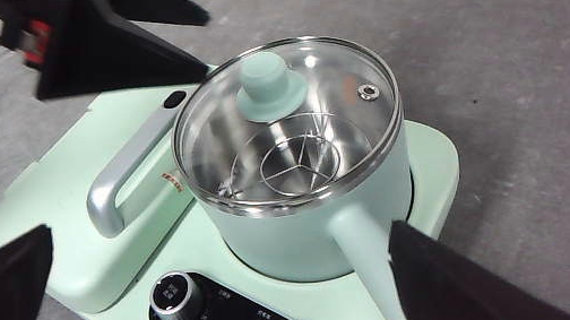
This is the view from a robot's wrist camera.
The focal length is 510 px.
Right now, the lid is 231 mm from the gripper tips.
